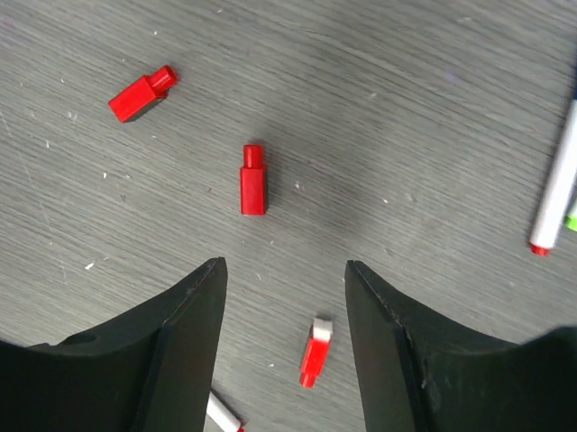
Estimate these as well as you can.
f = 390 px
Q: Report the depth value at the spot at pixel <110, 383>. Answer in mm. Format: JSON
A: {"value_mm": 55}
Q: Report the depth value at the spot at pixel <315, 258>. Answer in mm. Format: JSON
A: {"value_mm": 208}
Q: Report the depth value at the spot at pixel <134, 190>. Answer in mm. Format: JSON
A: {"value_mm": 210}
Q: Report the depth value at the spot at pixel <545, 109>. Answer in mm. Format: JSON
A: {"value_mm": 172}
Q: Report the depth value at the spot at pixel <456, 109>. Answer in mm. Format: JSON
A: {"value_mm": 177}
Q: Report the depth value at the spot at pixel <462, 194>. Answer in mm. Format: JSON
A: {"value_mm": 188}
